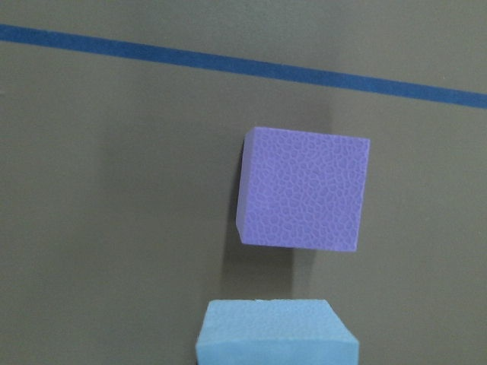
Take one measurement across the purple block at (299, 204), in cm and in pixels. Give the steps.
Physical size ≈ 5.9 cm
Edges: (295, 247), (308, 132)
Size in the image = √((308 − 295)² + (247 − 132)²) = 116 px
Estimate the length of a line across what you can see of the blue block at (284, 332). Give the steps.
Physical size ≈ 5.8 cm
Edges: (200, 332), (349, 332)
Size in the image = 349 − 200 = 149 px
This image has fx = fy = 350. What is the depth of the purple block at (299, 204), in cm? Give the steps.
Depth = focal length × physical size ÷ size in the image = 350 × 5.9 ÷ 116 = 17.8 cm
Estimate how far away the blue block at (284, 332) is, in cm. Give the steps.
Depth = focal length × physical size ÷ size in the image = 350 × 5.8 ÷ 149 = 13.6 cm
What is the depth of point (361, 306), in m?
0.254
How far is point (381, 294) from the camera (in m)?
0.254
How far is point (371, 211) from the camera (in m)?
0.248
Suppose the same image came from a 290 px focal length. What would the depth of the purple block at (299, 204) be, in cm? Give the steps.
Depth = focal length × physical size ÷ size in the image = 290 × 5.9 ÷ 116 = 14.8 cm
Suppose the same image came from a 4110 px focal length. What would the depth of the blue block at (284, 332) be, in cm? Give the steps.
Depth = focal length × physical size ÷ size in the image = 4110 × 5.8 ÷ 149 = 160.0 cm
